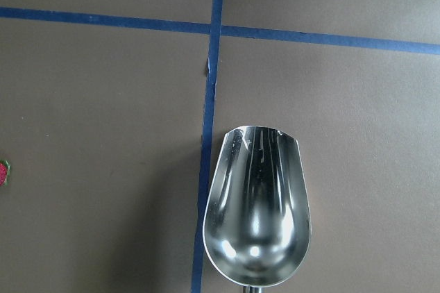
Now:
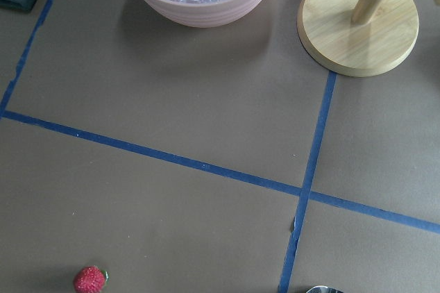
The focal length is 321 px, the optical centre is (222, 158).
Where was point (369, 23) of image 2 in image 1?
out of view
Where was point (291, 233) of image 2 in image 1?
[206, 77]
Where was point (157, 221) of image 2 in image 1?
[51, 94]
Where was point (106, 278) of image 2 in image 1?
[8, 167]
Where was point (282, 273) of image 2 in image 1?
[204, 122]
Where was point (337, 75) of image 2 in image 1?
out of view
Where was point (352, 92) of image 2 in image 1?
out of view
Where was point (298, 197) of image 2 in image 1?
[208, 35]
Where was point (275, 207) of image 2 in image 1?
[184, 52]
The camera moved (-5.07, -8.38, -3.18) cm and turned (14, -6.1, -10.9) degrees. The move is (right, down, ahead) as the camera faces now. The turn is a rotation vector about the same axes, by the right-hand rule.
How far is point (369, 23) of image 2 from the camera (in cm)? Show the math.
Match in image 1: out of view, so can't triangulate
Estimated depth ≈ 39.7 cm
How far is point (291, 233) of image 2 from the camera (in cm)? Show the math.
Match in image 1: (206, 77)
Lens distortion: small
Without the rotation = (206, 77) rotated by (-14, 6.1, 10.9) degrees = (248, 158)
Shift in y = 158 - 233 = -75 px
Pixels from centre = 158 - 158 = 0 px
Depth = (focal length * move down - pixels from centre * move ahead) / shift = (321 * (-8.38) - 0 * (-3.18)) / (-75) = (-2689.98 - 0) / (-75) = -2689.98 / (-75) = 35.9 cm
